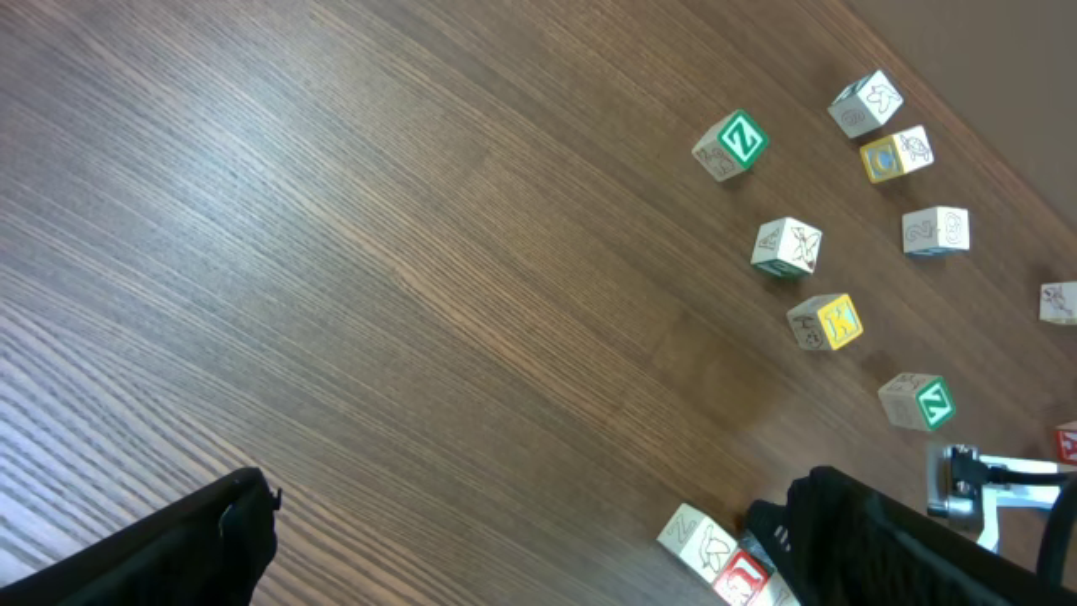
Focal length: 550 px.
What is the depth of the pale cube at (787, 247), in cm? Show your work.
Real size ≈ 3.8 cm
Endpoints: (758, 239), (816, 256)
Size in the image = √((816 − 758)² + (256 − 239)²) = 60 px
Distance = focal length × real size / size in the image = 550 × 3.8 / 60 = 34.8 cm
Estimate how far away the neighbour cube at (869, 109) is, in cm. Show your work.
Real size ≈ 3.6 cm
Endpoints: (850, 85), (881, 125)
Size in the image = √((881 − 850)² + (125 − 85)²) = 51 px
Distance = focal length × real size / size in the image = 550 × 3.6 / 51 = 38.8 cm
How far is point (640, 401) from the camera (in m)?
0.354
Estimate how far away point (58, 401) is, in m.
0.272
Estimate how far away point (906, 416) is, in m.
0.392
